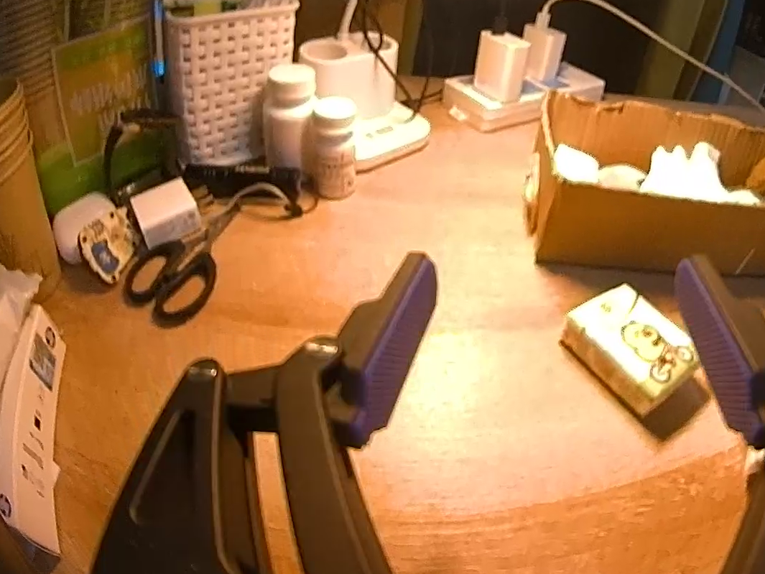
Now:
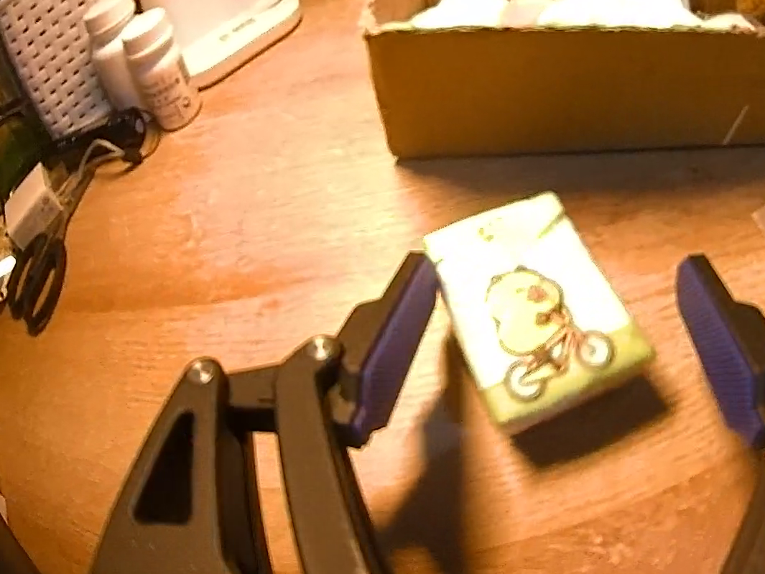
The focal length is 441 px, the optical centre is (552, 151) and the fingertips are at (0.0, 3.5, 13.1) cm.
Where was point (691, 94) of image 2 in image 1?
[722, 240]
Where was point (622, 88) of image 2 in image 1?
[686, 233]
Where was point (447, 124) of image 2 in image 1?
[575, 244]
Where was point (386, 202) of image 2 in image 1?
[533, 286]
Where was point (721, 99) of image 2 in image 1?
[737, 245]
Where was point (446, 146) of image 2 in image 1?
[570, 257]
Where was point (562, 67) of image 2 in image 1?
[649, 218]
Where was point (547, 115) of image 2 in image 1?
[641, 245]
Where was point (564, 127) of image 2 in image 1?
[646, 254]
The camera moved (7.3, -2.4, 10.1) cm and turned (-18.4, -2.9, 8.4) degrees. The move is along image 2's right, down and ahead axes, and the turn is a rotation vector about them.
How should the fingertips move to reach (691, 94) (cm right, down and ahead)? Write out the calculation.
Match in image 1: (722, 240)
Lens distortion: too large to triangulate
Estimated depth ~ 16.0 cm
Right of the camera ~ 5.2 cm
Down from the camera ~ -2.2 cm
From the fingertips = (right, down, depth) - fingertips = (5.2, -2.2, 16.0) - (0.0, 3.5, 13.1) = (5.2, -5.7, 2.9) cm
Between the fingers? no
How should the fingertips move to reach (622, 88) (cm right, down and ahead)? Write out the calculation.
Match in image 1: (686, 233)
Lens distortion: too large to triangulate
Estimated depth ~ 15.5 cm
Right of the camera = (x - centre x) * depth / focal length = (622 - 552) * 15.5 / 441 = 2.5 cm
Down from the camera = (y - centre y) * depth / focal length = (88 - 151) * 15.5 / 441 = -2.2 cm
From the fingertips = (right, down, depth) - fingertips = (2.5, -2.2, 15.5) - (0.0, 3.5, 13.1) = (2.5, -5.7, 2.4) cm
Between the fingers? no
